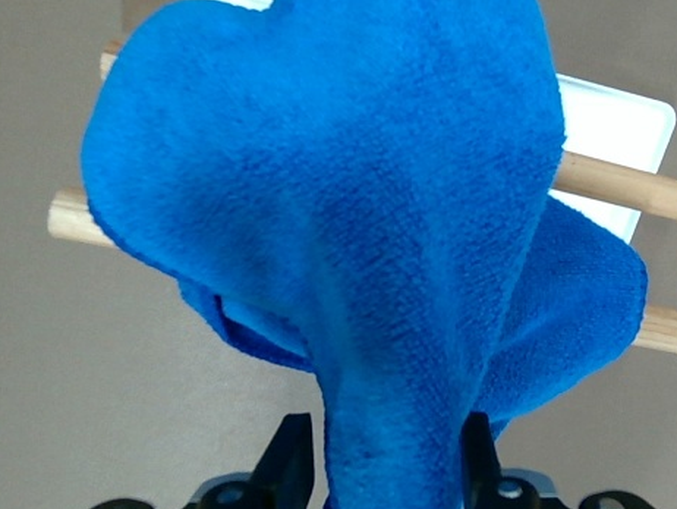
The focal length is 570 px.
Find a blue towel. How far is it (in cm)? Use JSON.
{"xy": [334, 157], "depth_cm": 12.4}
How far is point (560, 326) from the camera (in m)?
0.179
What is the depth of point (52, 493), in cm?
35.4
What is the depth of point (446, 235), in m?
0.128
